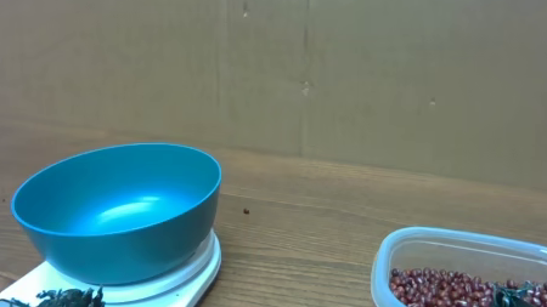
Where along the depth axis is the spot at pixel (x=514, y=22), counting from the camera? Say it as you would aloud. Forty-nine centimetres.
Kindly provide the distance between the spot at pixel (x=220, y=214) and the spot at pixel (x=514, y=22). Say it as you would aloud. Forty-four centimetres.
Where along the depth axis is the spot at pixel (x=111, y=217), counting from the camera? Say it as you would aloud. Forty centimetres.
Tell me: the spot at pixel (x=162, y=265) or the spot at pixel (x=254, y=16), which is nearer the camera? The spot at pixel (x=162, y=265).
